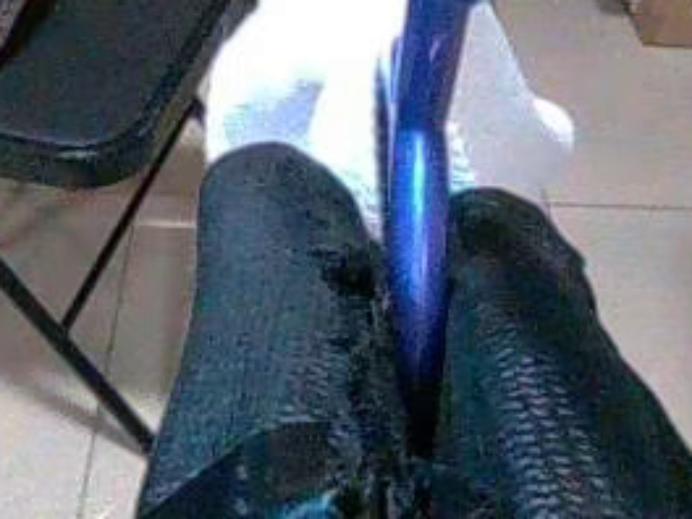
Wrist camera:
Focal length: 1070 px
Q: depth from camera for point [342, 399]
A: about 6.4 cm
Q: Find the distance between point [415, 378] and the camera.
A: about 7.5 cm
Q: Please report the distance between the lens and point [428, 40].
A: about 7.6 cm
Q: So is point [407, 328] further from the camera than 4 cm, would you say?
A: yes
